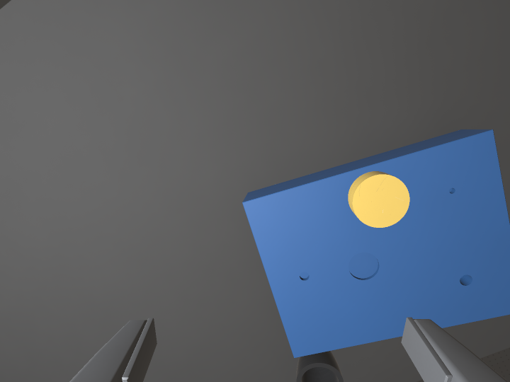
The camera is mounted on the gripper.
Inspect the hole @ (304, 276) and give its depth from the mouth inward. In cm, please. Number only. 0.4
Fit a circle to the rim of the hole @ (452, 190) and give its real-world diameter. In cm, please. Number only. 0.5
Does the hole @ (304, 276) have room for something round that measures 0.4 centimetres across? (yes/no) yes
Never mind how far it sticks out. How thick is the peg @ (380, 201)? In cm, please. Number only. 4.3
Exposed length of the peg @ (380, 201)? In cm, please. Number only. 1.7
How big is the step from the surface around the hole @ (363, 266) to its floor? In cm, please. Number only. 0.3
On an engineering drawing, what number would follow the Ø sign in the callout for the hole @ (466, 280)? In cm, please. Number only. 1.0
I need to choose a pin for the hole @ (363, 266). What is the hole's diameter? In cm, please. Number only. 2.6
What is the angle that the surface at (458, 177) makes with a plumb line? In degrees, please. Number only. 90
